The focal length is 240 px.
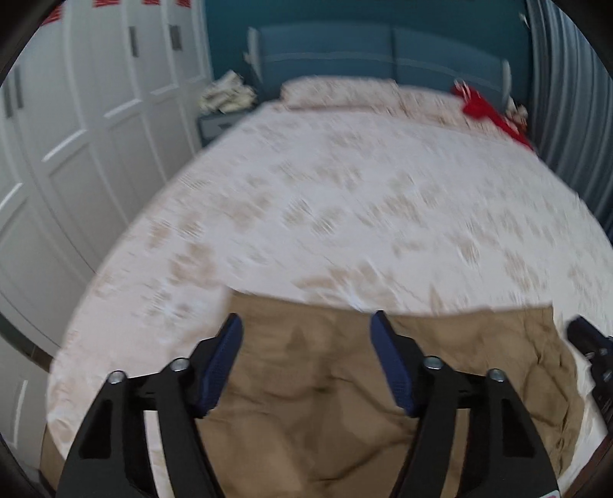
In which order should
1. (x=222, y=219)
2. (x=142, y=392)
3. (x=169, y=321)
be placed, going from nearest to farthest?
1. (x=142, y=392)
2. (x=169, y=321)
3. (x=222, y=219)

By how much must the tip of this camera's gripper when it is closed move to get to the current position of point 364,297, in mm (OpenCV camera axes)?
(77, 20, 185)

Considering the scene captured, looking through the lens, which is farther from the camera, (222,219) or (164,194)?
(164,194)

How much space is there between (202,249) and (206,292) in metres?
0.096

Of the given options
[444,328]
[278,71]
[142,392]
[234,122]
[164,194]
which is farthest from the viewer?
[234,122]

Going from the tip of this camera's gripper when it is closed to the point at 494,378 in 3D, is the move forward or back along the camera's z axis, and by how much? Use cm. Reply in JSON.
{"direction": "back", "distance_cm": 7.6}

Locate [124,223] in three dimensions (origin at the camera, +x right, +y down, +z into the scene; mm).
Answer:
(-934, -172, 934)

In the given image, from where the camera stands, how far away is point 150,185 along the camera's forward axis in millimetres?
1093

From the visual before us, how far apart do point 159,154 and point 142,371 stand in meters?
1.355

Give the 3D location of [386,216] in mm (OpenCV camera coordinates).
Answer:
(150, -79, 434)

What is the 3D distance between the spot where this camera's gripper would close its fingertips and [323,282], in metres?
0.205

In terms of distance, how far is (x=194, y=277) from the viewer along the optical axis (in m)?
0.344

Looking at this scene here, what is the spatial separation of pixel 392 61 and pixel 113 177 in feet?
5.772

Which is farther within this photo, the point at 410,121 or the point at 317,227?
the point at 410,121

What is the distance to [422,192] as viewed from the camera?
0.490m

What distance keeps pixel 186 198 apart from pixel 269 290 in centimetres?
35.6

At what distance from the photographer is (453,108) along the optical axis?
96.3 cm

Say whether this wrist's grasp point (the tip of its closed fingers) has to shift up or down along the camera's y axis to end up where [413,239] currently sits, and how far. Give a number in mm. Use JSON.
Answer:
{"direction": "up", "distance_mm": 65}

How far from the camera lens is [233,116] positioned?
4.459 ft

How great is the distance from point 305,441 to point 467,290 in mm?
305

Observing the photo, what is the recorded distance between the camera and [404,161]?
60.7 centimetres

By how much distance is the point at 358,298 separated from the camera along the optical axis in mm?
314

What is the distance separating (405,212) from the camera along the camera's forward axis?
44.0cm

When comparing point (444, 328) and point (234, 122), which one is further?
point (234, 122)

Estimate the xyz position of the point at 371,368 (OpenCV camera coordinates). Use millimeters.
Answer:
(64, 113, 217)

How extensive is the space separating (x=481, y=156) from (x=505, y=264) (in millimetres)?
653

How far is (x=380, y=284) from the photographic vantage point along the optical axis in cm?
32.8
